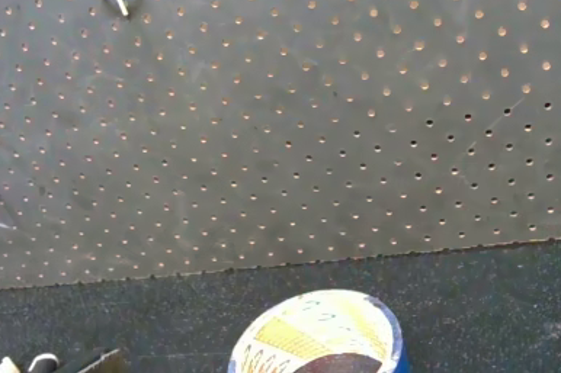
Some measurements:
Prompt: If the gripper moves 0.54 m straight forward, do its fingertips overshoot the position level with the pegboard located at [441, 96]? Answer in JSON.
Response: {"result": true}

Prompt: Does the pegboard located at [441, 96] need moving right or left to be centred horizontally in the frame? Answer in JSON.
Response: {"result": "left"}

